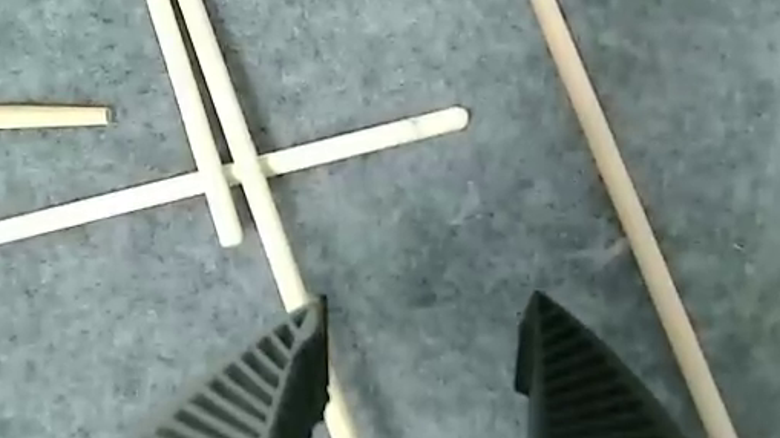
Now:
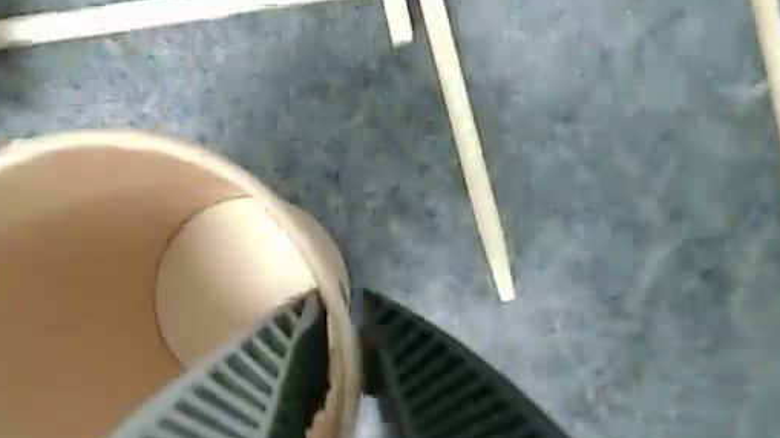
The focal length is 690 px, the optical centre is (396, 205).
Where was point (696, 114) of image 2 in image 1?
[557, 281]
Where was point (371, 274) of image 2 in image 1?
out of view
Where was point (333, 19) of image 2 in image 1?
[164, 223]
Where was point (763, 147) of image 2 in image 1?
[633, 309]
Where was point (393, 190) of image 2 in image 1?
hidden
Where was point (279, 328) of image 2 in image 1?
on the gripper
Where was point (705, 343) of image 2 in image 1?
out of view
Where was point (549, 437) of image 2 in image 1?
on the gripper
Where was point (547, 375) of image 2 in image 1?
out of view
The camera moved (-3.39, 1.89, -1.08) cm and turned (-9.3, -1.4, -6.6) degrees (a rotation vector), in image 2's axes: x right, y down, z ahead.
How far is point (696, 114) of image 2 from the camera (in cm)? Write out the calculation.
Match in image 1: (557, 281)
Lens distortion: small
Corrected for the turn = (557, 281) rotated by (9.3, 1.4, 6.6) degrees = (570, 188)
Shift in x = 570 - 696 = -126 px
Pixels from centre = 570 - 396 = 174 px
Depth = (focal length * move right - pixels from centre * move ahead) / shift = (690 * (-3.39) - 174 * (-1.08)) / (-126) = (-2339.1 - (-187.92)) / (-126) = -2151.18 / (-126) = 17.1 cm
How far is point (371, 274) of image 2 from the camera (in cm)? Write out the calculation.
Match in image 1: out of view, so can't triangulate
Depth by eye ~ 18.2 cm
